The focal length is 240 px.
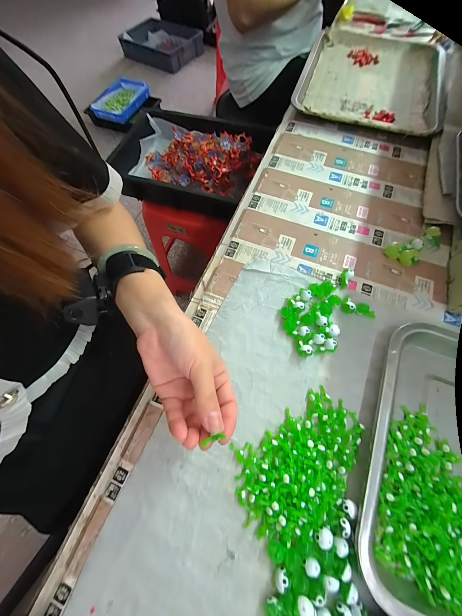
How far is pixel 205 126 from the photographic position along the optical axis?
2.505ft

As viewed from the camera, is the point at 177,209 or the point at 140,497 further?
the point at 177,209

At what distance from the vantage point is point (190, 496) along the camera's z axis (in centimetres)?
23.4

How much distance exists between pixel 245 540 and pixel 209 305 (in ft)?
0.791

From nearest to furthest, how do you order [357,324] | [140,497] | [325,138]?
[140,497] < [357,324] < [325,138]

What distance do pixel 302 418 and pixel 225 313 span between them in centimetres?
14.8

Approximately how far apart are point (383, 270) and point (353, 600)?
337 millimetres

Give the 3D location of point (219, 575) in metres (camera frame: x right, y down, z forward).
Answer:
(-0.010, 0.239, 0.213)

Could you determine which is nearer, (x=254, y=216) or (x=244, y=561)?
(x=244, y=561)

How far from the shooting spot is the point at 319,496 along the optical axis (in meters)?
0.221

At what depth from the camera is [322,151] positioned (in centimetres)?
41.4

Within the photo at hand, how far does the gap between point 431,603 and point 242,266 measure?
1.185 feet

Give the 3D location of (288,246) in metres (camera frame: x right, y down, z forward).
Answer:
(0.082, -0.089, 0.343)

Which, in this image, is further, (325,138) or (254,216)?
(325,138)

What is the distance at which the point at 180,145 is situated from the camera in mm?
734

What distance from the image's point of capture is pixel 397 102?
45.0 cm

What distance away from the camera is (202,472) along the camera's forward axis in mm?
241

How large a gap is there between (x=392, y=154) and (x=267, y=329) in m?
0.390

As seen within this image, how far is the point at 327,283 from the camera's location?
0.305 metres

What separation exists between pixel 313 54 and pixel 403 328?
1.848ft

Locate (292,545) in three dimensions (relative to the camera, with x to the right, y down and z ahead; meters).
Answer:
(0.056, 0.214, 0.215)

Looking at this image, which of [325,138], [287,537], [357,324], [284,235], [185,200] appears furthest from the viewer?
[185,200]

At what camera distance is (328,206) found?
369mm
